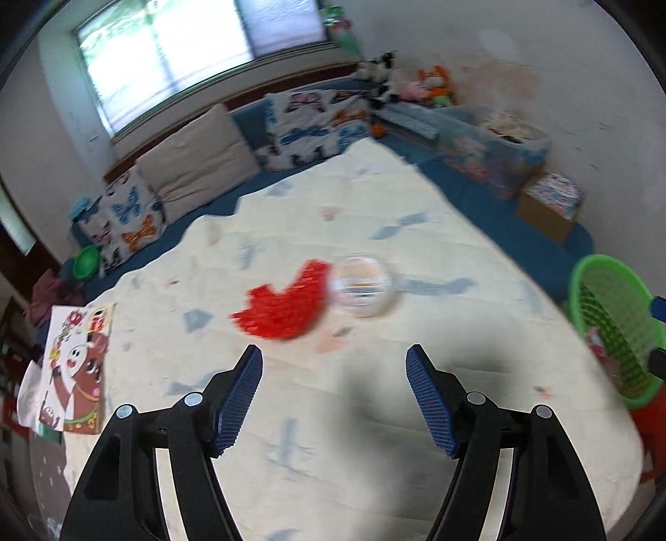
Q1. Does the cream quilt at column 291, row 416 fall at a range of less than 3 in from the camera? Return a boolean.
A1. False

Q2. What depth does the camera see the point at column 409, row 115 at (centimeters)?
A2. 106.8 cm.

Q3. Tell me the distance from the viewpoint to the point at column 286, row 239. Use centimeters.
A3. 35.5 cm.

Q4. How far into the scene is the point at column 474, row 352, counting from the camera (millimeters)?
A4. 206 mm.

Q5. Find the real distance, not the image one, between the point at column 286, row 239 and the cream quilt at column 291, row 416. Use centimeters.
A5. 23.7 cm.

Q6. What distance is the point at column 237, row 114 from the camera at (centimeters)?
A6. 112.5 cm.

